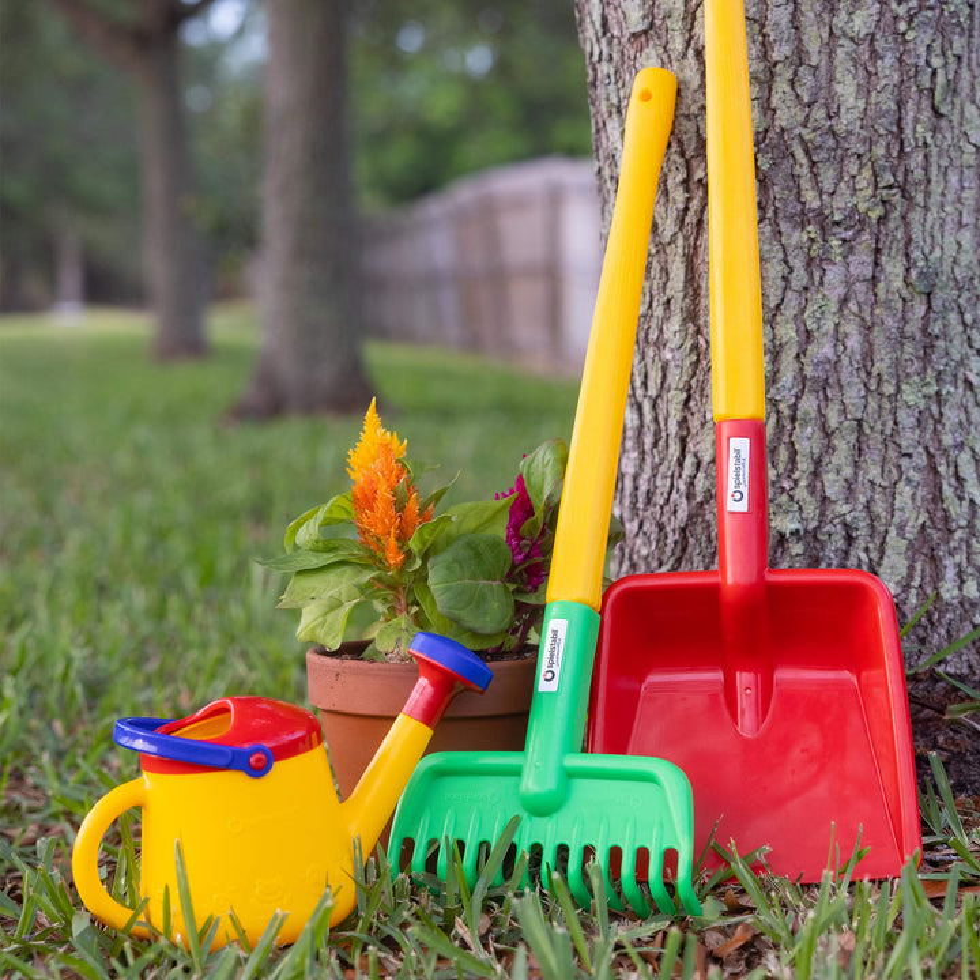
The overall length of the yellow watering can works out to 0.3 metres.
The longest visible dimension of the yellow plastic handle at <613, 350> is 0.4 metres.
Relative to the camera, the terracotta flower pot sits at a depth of 1.2 metres.
